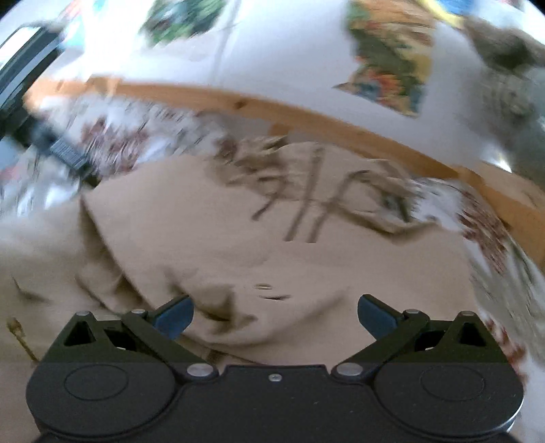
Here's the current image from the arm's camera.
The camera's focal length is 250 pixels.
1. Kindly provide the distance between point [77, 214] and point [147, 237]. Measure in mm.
115 millimetres
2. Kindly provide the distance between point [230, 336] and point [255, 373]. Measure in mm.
116 millimetres
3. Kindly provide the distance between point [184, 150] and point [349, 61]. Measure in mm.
480 millimetres
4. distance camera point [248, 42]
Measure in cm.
53.4 centimetres
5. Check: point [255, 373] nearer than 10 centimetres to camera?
yes
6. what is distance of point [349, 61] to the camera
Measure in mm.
539 millimetres
